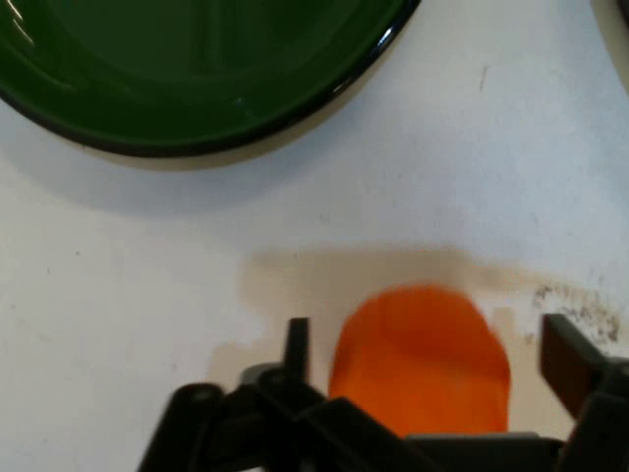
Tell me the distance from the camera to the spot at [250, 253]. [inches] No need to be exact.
About 10 inches.
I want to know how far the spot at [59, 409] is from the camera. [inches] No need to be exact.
About 11 inches.
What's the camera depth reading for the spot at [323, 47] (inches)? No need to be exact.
About 9 inches.
